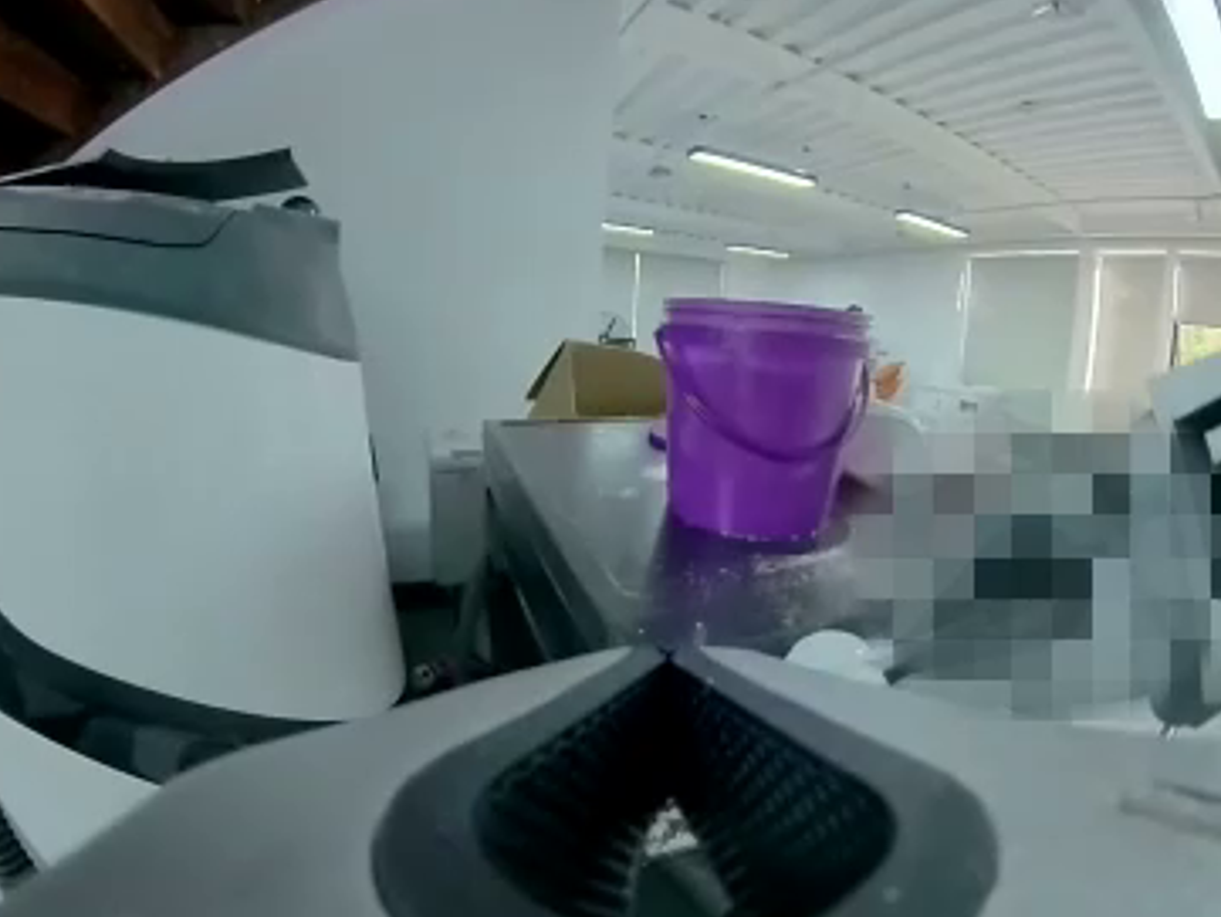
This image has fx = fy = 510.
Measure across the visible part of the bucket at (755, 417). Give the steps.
True size ~ 14.0 cm
Edges: (667, 424), (860, 424)
Size in pixels = 860 - 667 = 193 px
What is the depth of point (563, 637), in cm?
30.7
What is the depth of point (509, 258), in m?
1.504
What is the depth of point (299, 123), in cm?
111.3
